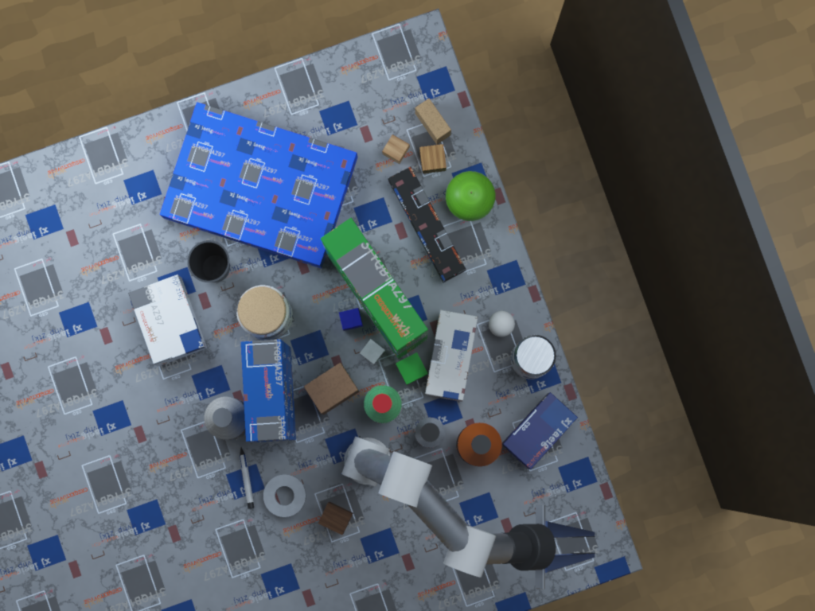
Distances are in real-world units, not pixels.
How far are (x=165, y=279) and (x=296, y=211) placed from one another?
239 millimetres

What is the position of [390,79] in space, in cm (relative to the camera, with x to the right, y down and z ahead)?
(-2.8, -37.6, 314.1)

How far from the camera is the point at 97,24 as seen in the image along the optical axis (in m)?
3.88

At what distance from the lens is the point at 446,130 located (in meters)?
3.08

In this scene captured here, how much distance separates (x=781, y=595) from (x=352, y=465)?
1.24 m

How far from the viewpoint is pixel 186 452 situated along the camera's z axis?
3.10m

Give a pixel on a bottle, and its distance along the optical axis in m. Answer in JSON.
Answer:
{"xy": [383, 404], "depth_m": 2.924}

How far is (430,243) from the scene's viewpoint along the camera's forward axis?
3.08 m

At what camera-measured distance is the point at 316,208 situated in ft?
10.08

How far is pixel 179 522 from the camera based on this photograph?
10.125 ft

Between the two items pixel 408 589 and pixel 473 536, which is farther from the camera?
pixel 408 589

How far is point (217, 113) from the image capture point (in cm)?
308.4

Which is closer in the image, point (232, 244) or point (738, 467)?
point (232, 244)

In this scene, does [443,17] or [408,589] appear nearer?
[408,589]

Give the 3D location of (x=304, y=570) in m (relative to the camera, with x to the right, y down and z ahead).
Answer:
(-0.168, 0.432, 3.079)

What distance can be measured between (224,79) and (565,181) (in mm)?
729

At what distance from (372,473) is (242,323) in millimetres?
366

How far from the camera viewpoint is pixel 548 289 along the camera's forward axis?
3838 mm
